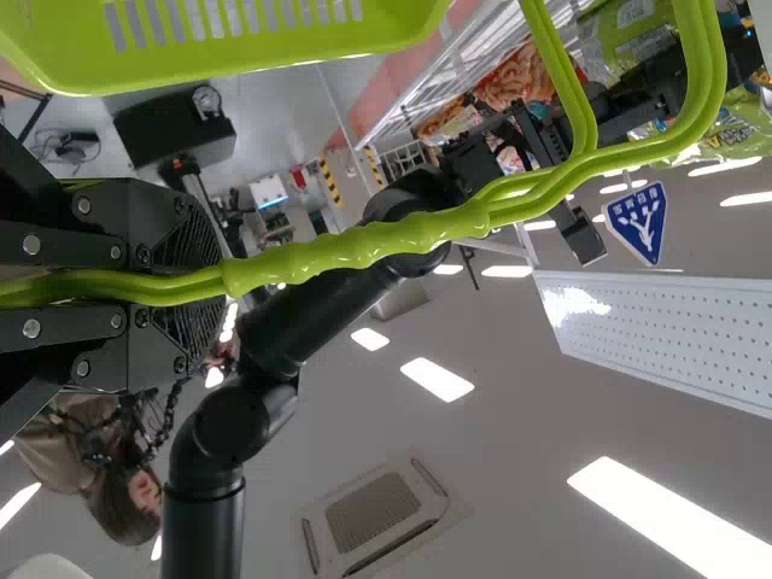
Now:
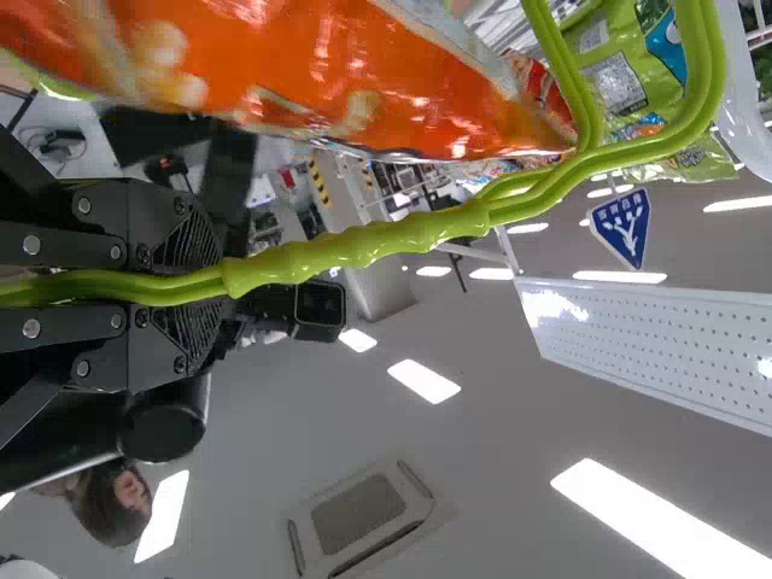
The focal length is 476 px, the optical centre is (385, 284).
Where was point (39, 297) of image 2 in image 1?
on the gripper
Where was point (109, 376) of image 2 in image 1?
on the gripper
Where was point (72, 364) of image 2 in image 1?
on the gripper
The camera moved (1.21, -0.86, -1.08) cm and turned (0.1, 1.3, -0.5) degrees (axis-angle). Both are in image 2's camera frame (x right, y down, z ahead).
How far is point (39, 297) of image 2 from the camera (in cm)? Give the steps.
Same point in image 1: it moves with the camera, so can't triangulate
Depth by eye ≈ 12.5 cm
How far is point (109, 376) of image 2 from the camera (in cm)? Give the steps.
Same point in image 1: it moves with the camera, so can't triangulate
Depth by eye ≈ 13.9 cm
